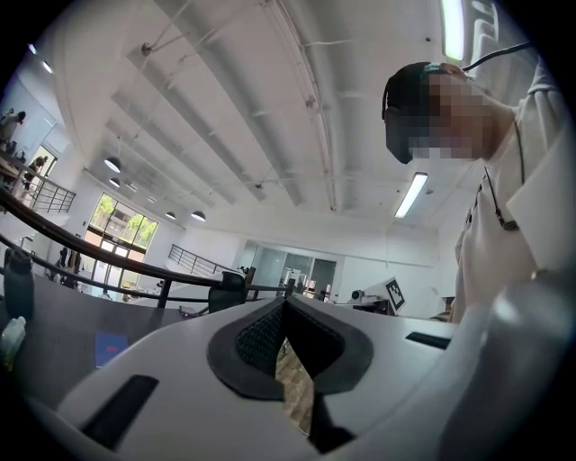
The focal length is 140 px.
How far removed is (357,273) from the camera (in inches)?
114.60

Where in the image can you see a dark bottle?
[18, 280]

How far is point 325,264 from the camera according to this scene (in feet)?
15.467

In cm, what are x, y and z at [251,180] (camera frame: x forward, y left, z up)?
(400.5, 106.7, 153.1)

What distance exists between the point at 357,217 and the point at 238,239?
3975 millimetres

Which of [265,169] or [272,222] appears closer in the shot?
[265,169]

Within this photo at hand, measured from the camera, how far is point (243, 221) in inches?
194.93

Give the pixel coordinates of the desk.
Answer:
[63, 325]

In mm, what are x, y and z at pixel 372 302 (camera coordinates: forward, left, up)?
(200, -153, -129)

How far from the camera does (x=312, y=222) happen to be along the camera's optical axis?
12.809 ft

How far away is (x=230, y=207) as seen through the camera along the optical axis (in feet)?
18.070

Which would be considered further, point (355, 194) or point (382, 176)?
point (355, 194)

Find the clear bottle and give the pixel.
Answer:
[13,338]

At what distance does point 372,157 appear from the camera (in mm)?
2060

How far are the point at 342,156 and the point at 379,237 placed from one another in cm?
218.5

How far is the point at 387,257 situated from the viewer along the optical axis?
8.990 ft

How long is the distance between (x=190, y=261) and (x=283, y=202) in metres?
4.814

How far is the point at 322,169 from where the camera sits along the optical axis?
8.492ft

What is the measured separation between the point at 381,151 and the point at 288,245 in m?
3.170

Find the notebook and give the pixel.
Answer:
(111, 348)

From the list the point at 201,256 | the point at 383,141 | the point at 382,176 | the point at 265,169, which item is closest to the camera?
the point at 383,141
